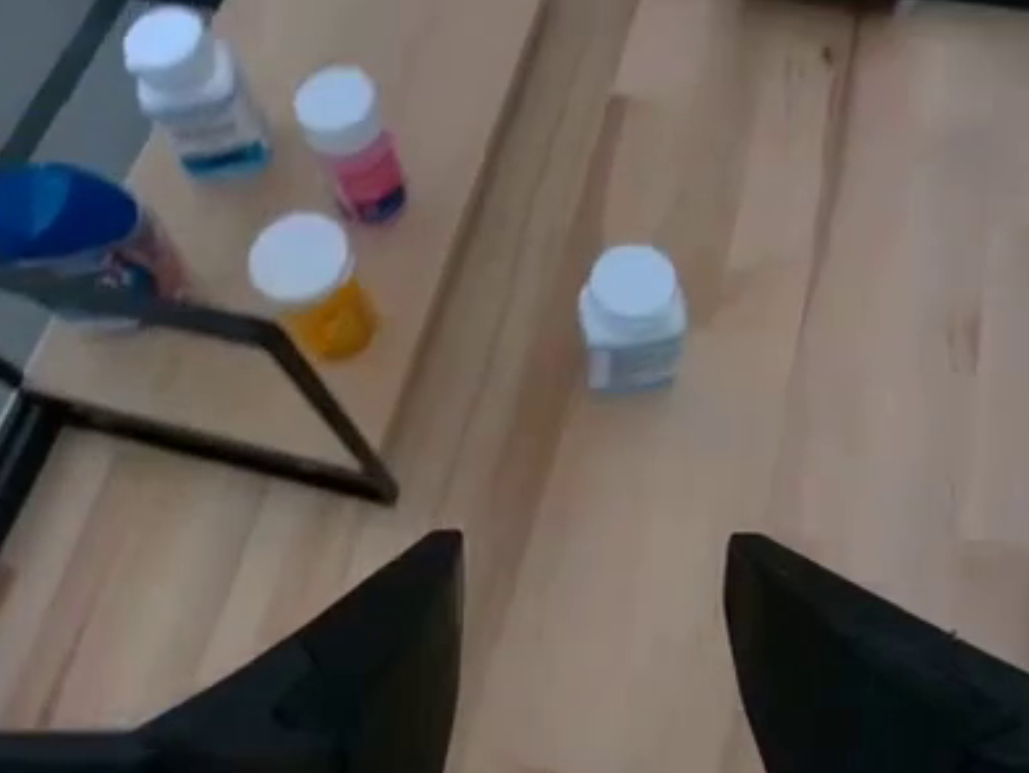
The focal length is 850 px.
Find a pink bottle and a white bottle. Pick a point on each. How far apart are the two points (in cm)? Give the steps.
Pink bottle: pixel (349, 137), depth ≈ 39.2 cm
White bottle: pixel (192, 85), depth ≈ 41.9 cm
Difference in the image plane ≈ 9.2 cm
Depth difference = 41.9 − 39.2 = 2.7 cm
Total distance = √(difference in the image plane² + depth difference²) = √(9.2² + 2.7²) = 9.6 cm
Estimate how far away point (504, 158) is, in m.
0.522
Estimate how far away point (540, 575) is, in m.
0.422
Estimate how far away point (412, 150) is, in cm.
47.3
